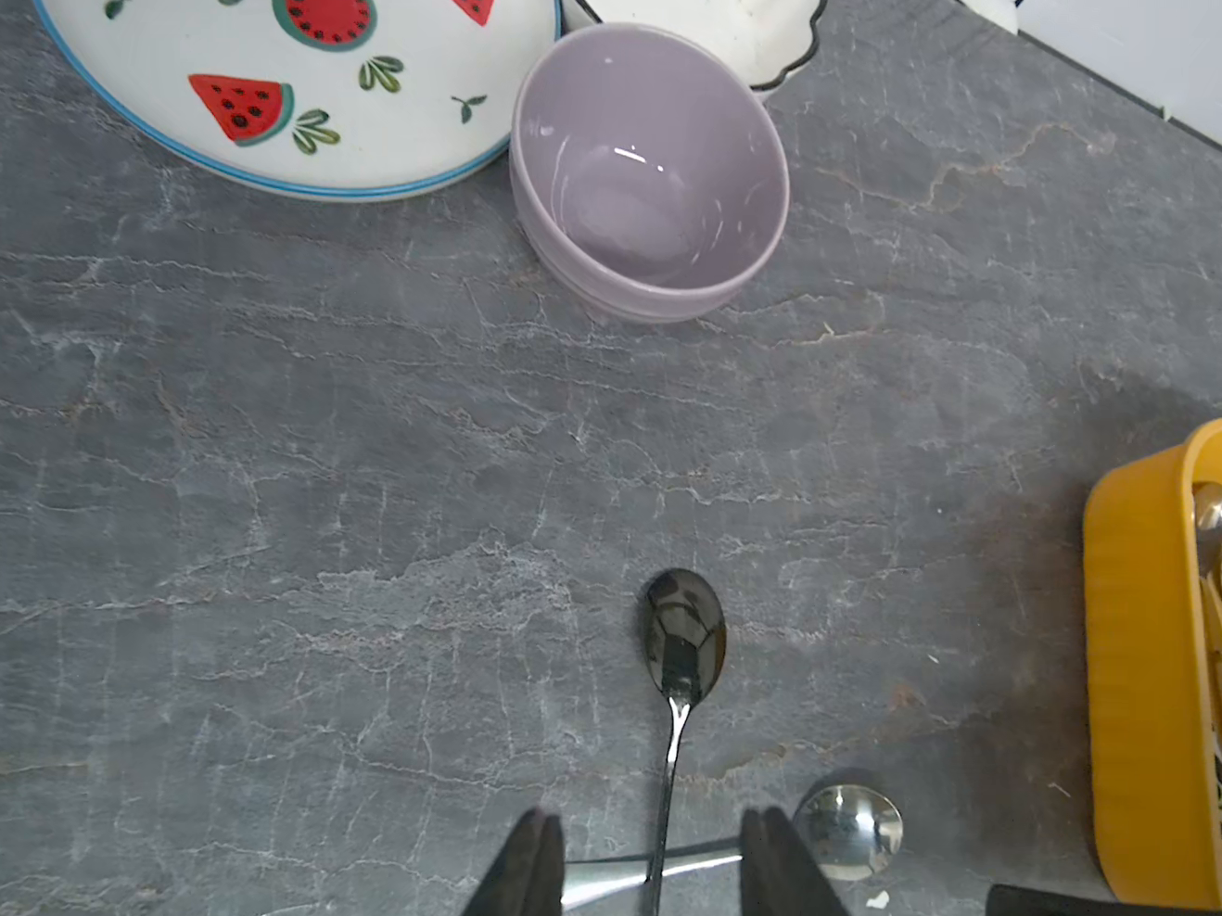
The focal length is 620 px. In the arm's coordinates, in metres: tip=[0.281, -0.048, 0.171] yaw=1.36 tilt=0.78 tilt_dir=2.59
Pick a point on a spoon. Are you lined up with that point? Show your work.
Spoon: pixel (682, 608)
Spot straight below the gripper: (522, 724)
Error right in the image ≈ 0.067 m
Error up in the image ≈ 0.043 m
Image right, in the arm's axes = (cos(yaw), sin(yaw)) = (cos(1.36), sin(1.36)) = (0.209, 0.978)
Image up, in the arm's axes = (-sin(yaw), cos(yaw)) = (-0.978, 0.209)
Move = error right * image right + error up * image up = 0.067 * (0.209, 0.978) + 0.043 * (-0.978, 0.209) = (-0.028, 0.075) m
Target = tip + move = (0.281, -0.048) + (-0.028, 0.075) = (0.253, 0.027) m
Length of the move = sqrt((-0.028)^2 + 0.075^2) = 0.080 m
Lined up (within 0.02 m)? 0.080 >= 0.02, so no
